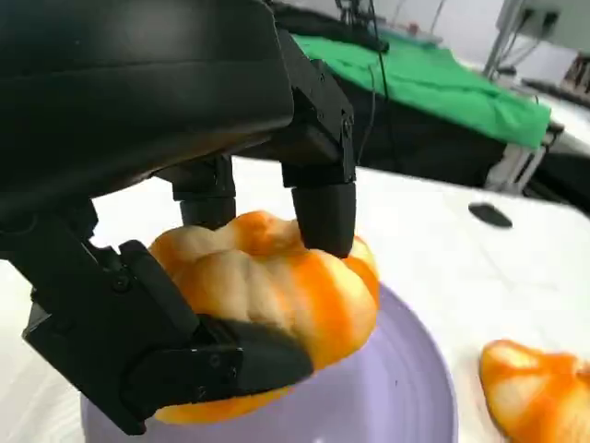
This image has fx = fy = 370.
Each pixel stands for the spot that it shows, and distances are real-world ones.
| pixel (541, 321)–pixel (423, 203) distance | 20.1cm |
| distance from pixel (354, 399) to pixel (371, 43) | 94.8cm |
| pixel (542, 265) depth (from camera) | 40.5cm |
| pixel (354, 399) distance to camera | 21.5cm |
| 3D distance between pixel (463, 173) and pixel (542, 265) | 36.7cm |
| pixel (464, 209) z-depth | 48.7cm |
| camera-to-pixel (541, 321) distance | 31.9cm |
